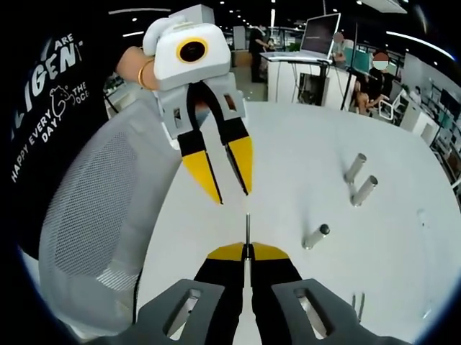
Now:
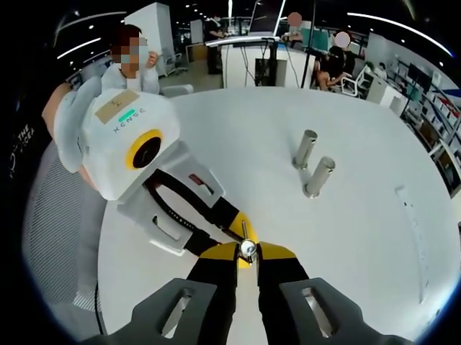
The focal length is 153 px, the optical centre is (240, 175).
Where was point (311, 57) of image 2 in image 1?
[352, 77]
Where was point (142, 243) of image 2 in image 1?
[212, 228]
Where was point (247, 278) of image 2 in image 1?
[306, 264]
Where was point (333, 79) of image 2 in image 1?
[371, 101]
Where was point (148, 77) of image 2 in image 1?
hidden
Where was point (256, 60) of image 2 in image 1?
[301, 74]
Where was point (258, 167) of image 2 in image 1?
[318, 177]
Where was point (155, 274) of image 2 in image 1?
hidden
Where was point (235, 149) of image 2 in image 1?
[299, 159]
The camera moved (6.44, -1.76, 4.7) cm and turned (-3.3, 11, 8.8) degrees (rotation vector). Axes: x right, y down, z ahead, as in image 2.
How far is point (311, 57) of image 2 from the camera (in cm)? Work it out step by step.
Same point in image 1: (352, 77)
Lens distortion: too large to triangulate
Depth ~ 132.4 cm
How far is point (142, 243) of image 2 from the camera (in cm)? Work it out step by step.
Same point in image 1: (212, 228)
Lens distortion: too large to triangulate
Depth ~ 16.6 cm
